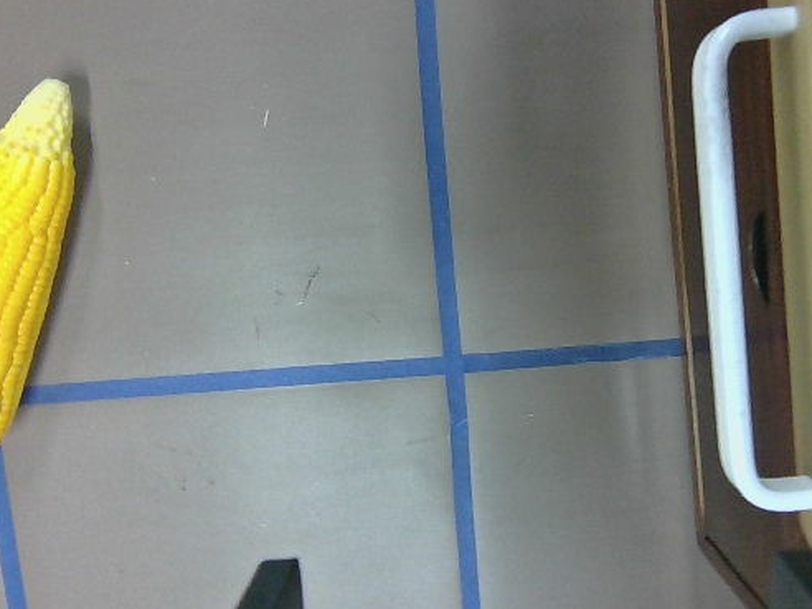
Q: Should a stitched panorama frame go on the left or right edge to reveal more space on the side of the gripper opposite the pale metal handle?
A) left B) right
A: A
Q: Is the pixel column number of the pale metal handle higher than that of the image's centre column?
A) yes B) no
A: A
